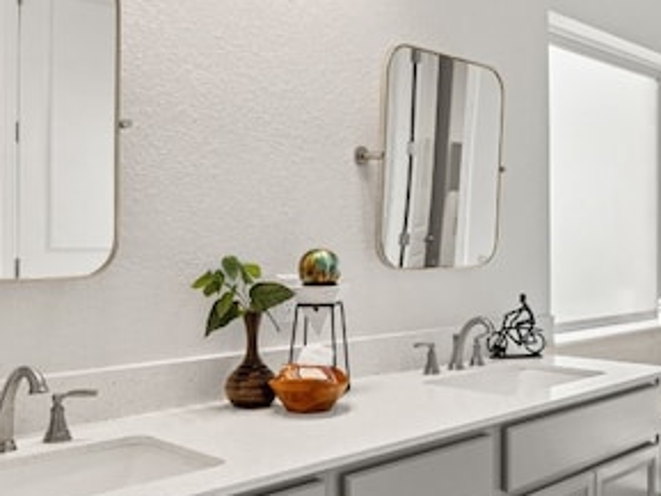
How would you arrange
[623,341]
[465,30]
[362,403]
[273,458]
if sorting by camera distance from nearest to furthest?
[273,458], [362,403], [465,30], [623,341]

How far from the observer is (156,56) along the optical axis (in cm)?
190

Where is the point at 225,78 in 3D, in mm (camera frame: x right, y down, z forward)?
(-229, -377, 2021)

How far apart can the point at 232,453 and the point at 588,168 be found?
229 cm

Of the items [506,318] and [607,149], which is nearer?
[506,318]

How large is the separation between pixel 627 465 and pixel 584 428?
0.27 m

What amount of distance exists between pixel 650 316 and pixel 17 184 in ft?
8.97

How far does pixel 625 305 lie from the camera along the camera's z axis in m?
3.52

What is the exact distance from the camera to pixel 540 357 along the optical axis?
2642 millimetres

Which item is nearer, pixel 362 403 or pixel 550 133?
pixel 362 403

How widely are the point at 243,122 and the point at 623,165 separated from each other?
2.05 metres

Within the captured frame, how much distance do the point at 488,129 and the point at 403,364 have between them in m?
0.79

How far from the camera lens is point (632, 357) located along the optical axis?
320 cm

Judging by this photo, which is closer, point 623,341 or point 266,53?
point 266,53

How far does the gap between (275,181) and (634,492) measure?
4.08 ft

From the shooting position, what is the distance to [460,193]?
260 centimetres

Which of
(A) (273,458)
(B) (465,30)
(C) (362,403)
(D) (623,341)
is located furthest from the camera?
(D) (623,341)

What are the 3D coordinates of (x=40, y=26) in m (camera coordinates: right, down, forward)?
(-0.53, -0.41, 1.73)

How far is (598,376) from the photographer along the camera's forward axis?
2.30 meters

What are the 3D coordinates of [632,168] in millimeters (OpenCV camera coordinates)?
(1265, -336, 3604)

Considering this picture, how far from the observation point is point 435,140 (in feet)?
8.25

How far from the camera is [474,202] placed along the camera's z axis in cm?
264

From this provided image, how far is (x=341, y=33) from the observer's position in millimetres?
2274
